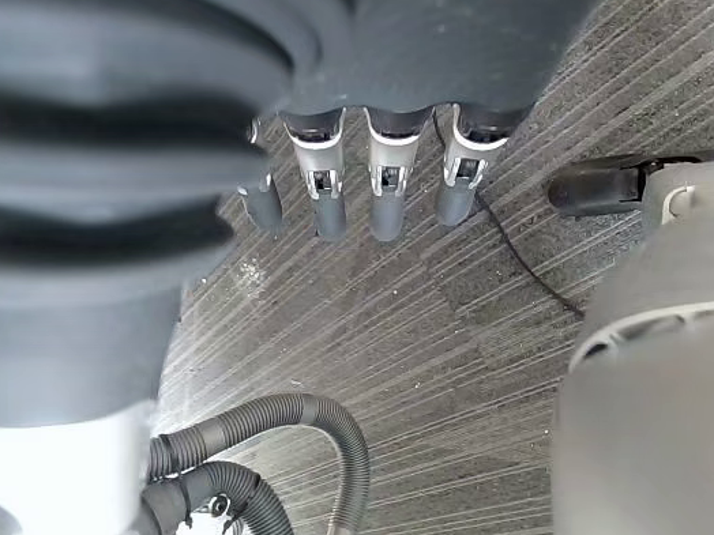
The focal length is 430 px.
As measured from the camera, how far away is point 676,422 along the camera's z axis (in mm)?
117

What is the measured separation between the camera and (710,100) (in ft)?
1.61

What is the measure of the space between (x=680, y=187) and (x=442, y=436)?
61.0 centimetres

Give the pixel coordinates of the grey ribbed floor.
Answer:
(504, 338)

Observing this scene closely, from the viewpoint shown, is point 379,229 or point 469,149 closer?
point 469,149

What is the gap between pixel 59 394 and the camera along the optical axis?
59 mm

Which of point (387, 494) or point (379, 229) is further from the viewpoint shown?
point (387, 494)

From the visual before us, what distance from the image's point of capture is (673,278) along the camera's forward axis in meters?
0.16

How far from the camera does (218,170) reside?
6.1 centimetres

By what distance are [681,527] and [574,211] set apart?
54.4 centimetres

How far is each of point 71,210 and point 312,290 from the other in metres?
0.80

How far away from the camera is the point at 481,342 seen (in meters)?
0.70

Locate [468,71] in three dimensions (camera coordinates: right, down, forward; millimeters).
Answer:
(22, -39, 89)

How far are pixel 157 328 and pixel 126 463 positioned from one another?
0.120 ft

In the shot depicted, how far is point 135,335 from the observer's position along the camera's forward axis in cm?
6.3

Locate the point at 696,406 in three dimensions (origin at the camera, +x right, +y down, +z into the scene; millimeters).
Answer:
(93, 38, 117)

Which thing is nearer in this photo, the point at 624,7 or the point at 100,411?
the point at 100,411

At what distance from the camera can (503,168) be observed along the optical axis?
618mm
